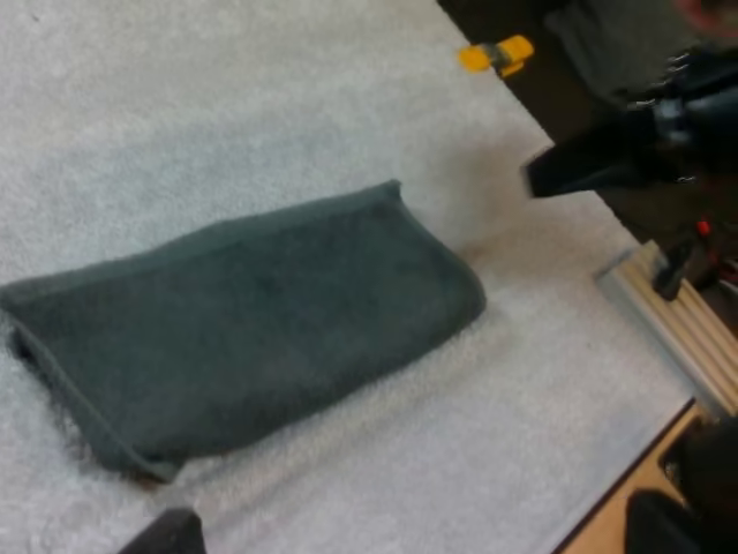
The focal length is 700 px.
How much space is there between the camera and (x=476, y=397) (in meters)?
0.447

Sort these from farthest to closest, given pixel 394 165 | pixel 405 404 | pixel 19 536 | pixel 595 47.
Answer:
pixel 595 47, pixel 394 165, pixel 405 404, pixel 19 536

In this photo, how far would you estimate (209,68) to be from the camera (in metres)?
0.472

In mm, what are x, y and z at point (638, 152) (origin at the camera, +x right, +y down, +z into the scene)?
(137, -73, 381)

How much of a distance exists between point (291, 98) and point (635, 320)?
0.314 meters

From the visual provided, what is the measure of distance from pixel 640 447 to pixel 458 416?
15.0 centimetres

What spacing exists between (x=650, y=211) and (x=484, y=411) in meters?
0.641

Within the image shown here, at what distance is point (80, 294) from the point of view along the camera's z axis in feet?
1.145

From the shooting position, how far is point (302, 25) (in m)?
0.545

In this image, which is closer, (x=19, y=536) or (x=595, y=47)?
(x=19, y=536)

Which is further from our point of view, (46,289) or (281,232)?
(281,232)

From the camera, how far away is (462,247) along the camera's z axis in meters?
0.508

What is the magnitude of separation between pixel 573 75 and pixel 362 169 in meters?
0.711

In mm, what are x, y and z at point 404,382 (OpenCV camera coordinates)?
(12, 57, 426)

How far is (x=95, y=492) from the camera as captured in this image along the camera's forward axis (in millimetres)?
321

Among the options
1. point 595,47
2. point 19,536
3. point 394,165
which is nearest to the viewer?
point 19,536

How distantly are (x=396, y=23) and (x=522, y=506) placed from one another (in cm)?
41.5

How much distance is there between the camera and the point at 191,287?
379 millimetres

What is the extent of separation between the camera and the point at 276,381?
379 mm

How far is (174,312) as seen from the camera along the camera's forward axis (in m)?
0.368

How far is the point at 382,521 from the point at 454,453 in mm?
66

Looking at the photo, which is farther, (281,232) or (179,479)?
(281,232)

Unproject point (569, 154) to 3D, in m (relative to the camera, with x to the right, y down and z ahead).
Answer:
(0.106, -0.078, 0.405)
